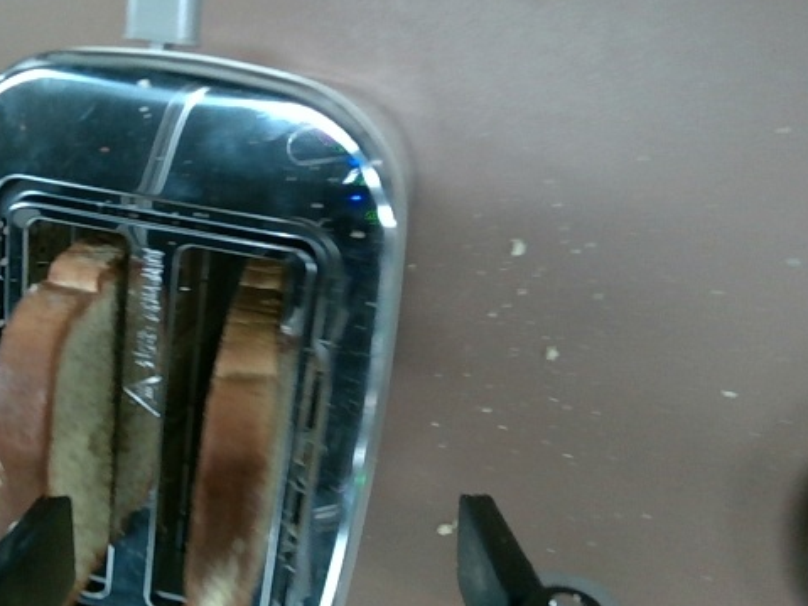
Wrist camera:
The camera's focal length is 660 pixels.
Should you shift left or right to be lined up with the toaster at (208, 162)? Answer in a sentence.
Compared with the jaws, the toaster at (208, 162) is off to the left.

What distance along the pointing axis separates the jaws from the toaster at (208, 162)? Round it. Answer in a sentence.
The forward offset of the toaster at (208, 162) from the gripper's fingertips along the approach axis is 4 centimetres.

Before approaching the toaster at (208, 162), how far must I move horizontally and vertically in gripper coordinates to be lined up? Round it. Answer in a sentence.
In the gripper's own frame, pointing the fingers straight at the toaster at (208, 162) calls for a shift of 2 centimetres left and 9 centimetres up.

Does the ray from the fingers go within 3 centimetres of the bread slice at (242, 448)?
yes

